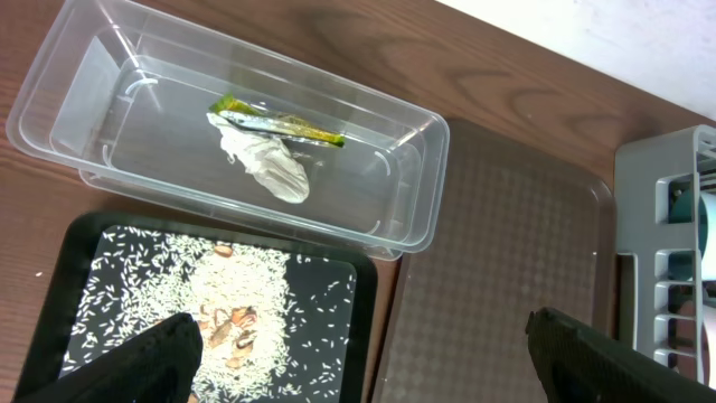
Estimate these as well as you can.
### Move the jaws to point at the black tray at [50, 339]: how far each way?
25.7 cm to the left, 16.2 cm down

### Compute the lateral displacement of the brown tray at [518, 258] from the center of the fingertips.
19.9 cm to the right

### Would the black tray at [50, 339] remain out ahead of the end effector after it moves 40 cm forward? Write 1 for yes and 0 for no.
0

### After a 10 cm push forward along its pointing axis, is the end effector still shy of the brown tray at [518, 258]? Write 1 for yes and 0 for no.
1

